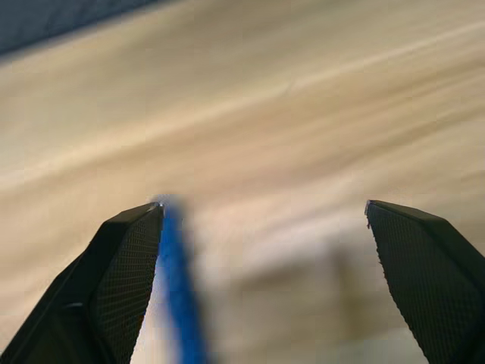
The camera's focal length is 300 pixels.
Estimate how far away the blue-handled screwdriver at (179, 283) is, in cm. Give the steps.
Actual span ~ 1.4 cm
Endpoints: (163, 287), (190, 281)
Span in the image = sqrt((190 - 163)**2 + (287 - 281)**2) = 28 px
Distance = focal length * actual span / span in the image = 300 * 1.4 / 28 = 15.0 cm
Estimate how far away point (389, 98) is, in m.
0.17
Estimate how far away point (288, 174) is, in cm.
16.2
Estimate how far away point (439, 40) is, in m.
0.18
